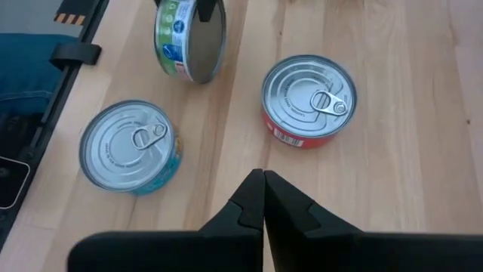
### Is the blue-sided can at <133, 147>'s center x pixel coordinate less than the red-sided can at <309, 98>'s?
yes

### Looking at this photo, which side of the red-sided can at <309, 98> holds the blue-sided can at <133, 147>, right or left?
left

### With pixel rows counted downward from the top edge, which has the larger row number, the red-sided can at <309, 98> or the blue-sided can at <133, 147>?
the blue-sided can

